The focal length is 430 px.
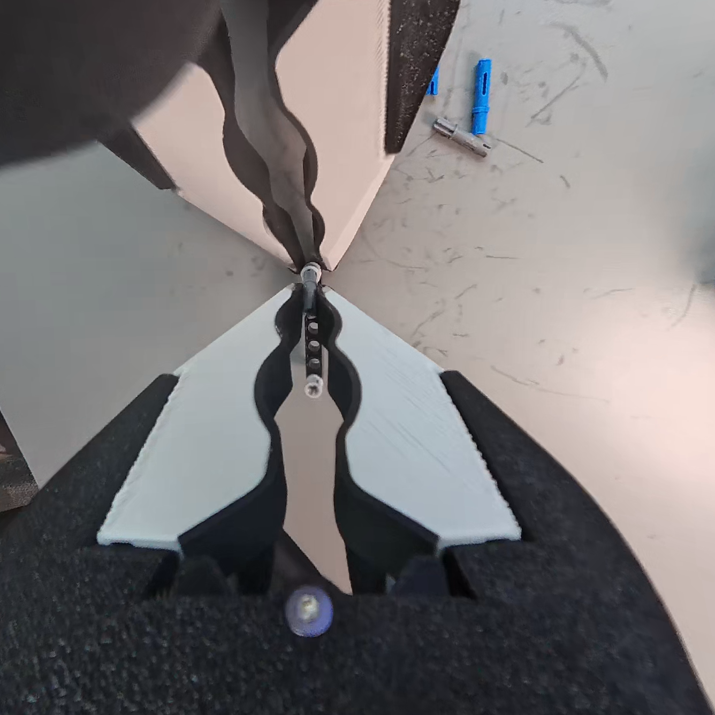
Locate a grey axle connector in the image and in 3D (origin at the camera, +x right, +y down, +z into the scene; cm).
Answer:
(461, 135), at (3.7, -8.3, 15.9)

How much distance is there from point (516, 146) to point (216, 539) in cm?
16.9

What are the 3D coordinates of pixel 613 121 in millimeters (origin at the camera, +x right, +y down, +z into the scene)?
(93, -88, 165)

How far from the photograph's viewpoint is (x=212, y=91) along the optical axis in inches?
3.63

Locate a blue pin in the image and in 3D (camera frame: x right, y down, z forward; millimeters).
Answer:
(481, 97), at (43, -94, 154)

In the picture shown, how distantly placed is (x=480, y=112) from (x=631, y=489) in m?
0.195

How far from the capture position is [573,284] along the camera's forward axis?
0.190 meters

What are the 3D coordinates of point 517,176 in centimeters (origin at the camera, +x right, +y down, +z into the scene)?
(6.1, -7.1, 17.1)

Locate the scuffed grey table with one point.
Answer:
(578, 458)

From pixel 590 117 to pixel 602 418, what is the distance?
5.18 inches

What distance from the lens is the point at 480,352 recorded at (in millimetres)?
201

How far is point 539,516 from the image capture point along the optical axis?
72mm

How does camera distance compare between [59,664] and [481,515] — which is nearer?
[59,664]

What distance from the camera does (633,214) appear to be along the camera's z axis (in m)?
0.179

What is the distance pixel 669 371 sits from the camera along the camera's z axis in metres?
0.209

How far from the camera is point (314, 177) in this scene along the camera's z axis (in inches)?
4.61

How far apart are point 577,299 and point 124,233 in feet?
0.636

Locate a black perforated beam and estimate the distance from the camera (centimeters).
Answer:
(312, 344), 14.4 centimeters

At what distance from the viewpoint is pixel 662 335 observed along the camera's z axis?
20.1cm
